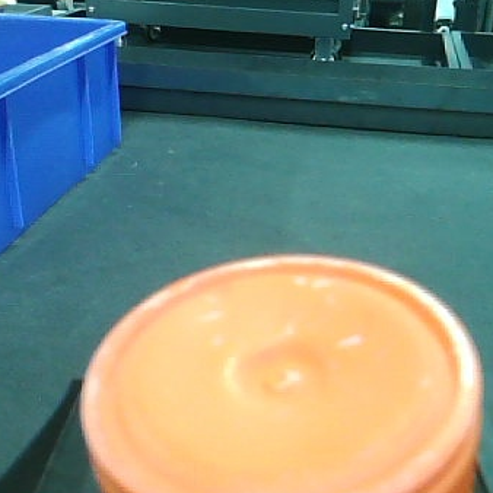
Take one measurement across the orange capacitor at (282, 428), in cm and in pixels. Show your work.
Actual span ≈ 4.5 cm
Edges: (82, 428), (482, 428)
Span in the image = 482 - 82 = 400 px
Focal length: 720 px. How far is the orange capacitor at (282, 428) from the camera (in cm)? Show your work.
Depth = focal length × actual span / span in the image = 720 × 4.5 / 400 = 8.1 cm
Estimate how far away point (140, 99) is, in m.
1.15
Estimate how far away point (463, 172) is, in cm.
96.8
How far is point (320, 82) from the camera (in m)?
1.09
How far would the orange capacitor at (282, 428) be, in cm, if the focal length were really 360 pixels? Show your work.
Depth = focal length × actual span / span in the image = 360 × 4.5 / 400 = 4.0 cm
